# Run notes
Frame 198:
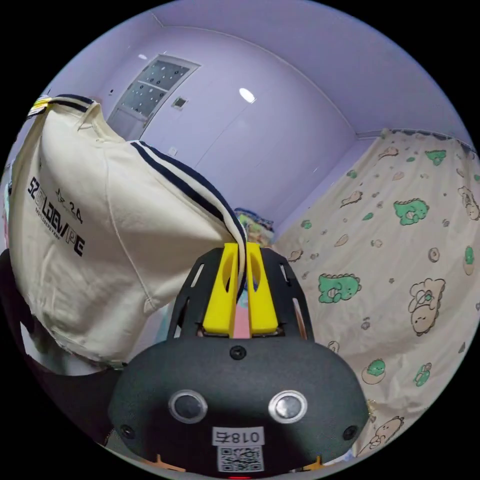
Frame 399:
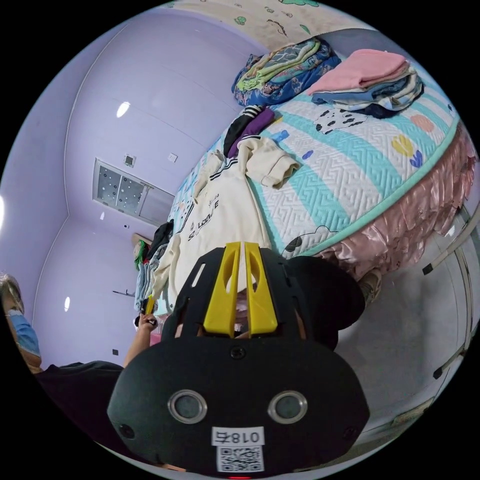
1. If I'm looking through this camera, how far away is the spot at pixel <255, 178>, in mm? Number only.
381
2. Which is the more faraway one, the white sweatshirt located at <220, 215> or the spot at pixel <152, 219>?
spot at pixel <152, 219>
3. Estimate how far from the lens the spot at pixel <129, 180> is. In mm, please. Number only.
1495
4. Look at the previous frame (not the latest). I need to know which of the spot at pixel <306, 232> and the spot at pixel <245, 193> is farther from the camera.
spot at pixel <245, 193>
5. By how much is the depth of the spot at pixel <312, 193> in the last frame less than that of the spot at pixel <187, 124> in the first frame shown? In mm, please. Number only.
898
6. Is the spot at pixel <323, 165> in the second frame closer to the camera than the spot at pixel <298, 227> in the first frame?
yes
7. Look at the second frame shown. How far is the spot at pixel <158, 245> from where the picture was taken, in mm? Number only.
1038
